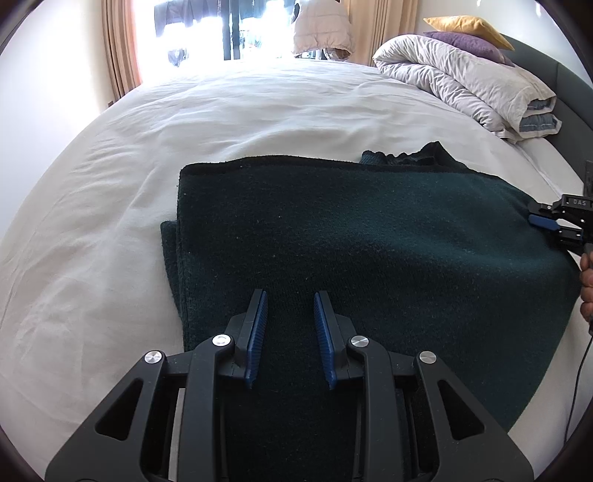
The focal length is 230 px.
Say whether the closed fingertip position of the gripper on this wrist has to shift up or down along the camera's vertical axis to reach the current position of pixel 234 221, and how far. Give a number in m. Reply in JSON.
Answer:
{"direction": "up", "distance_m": 0.046}

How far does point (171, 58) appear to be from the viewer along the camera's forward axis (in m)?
2.04

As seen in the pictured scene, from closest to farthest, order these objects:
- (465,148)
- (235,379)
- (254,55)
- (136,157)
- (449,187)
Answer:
(235,379), (449,187), (136,157), (465,148), (254,55)

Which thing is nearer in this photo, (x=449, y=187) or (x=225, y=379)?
(x=225, y=379)

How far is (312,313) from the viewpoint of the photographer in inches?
4.54

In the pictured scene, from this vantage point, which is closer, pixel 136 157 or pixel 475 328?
pixel 475 328

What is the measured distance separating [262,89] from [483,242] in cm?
49.1

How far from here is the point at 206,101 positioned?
0.36 metres

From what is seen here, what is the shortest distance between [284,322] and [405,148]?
28.7cm

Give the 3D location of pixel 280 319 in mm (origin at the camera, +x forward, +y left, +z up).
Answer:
(113, 5, -41)

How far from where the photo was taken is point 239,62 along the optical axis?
2.623 ft

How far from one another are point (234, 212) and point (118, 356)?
4.77 inches

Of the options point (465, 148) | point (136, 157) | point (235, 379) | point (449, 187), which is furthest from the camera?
point (465, 148)

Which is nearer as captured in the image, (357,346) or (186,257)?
(357,346)

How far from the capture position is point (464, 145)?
0.35 meters

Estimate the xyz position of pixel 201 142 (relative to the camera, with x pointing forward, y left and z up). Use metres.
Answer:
(0.246, 0.109, 0.118)

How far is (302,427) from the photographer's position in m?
0.08

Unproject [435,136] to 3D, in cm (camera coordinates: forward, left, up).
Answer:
(33.9, -27.4, 19.4)

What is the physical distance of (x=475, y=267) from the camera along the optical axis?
0.12 metres

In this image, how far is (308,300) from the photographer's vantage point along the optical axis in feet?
0.39

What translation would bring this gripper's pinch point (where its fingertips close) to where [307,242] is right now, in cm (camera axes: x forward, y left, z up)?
(0.7, -1.0, 3.3)

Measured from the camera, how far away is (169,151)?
230mm

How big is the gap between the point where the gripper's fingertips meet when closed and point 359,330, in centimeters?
4.4

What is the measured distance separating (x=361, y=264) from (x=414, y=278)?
3.5cm

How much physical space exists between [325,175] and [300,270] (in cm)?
8.8

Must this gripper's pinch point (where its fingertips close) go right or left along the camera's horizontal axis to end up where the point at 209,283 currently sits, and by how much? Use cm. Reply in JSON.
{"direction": "left", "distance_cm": 4.5}

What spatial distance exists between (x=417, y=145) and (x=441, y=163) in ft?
0.27
